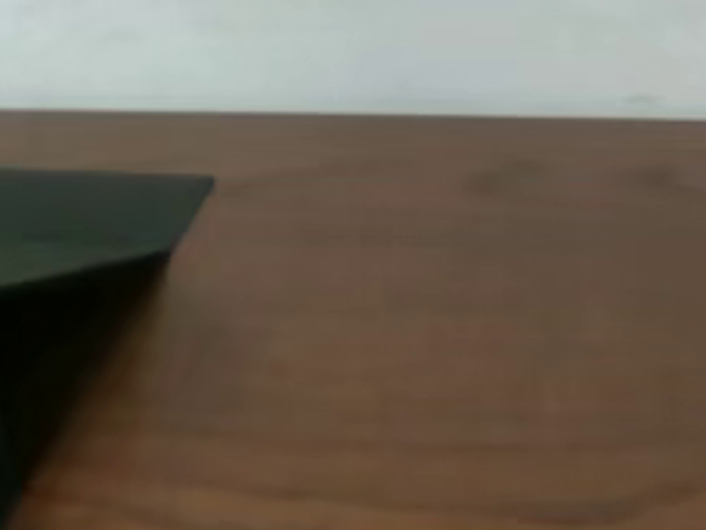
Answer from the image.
| range to pixel (x=425, y=94) | 613 mm |
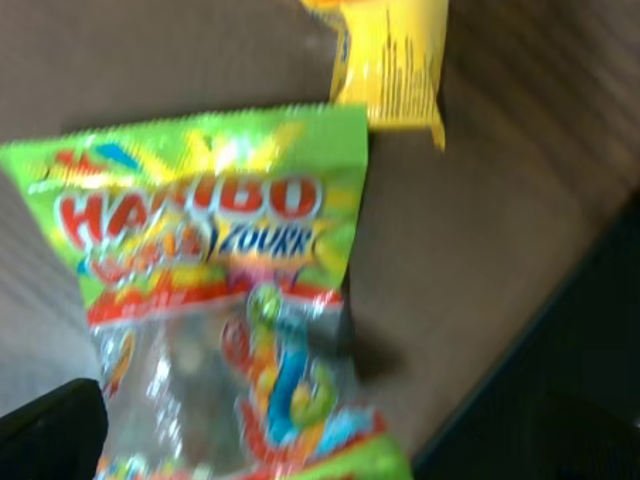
| range to pixel (x=319, y=206) | 187 mm |
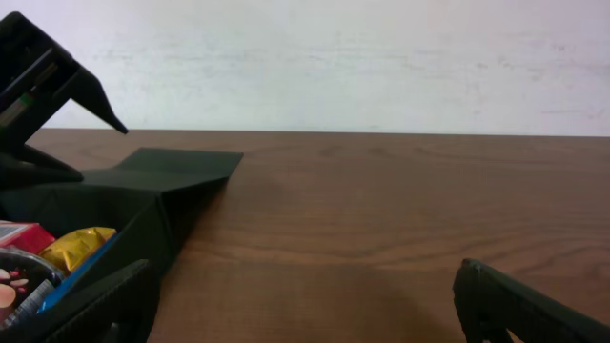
| range to pixel (x=367, y=151) | 541 mm |
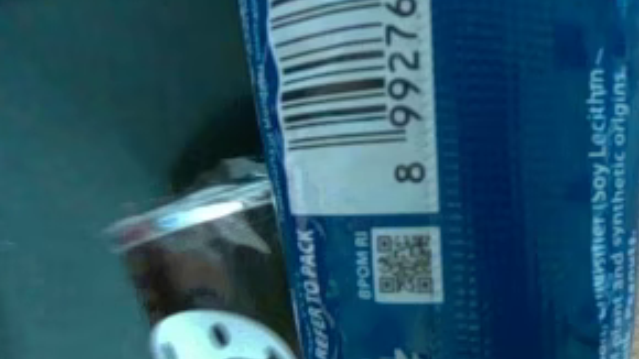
| range to pixel (x=113, y=208) | 193 mm |
